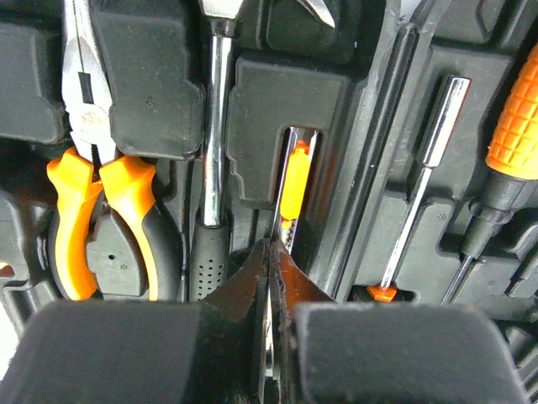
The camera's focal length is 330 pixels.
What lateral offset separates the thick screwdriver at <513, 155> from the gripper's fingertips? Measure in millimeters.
right by 93
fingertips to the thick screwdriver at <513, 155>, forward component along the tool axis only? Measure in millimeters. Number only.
14
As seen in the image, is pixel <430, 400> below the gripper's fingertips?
yes
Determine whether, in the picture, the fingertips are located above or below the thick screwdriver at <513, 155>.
below
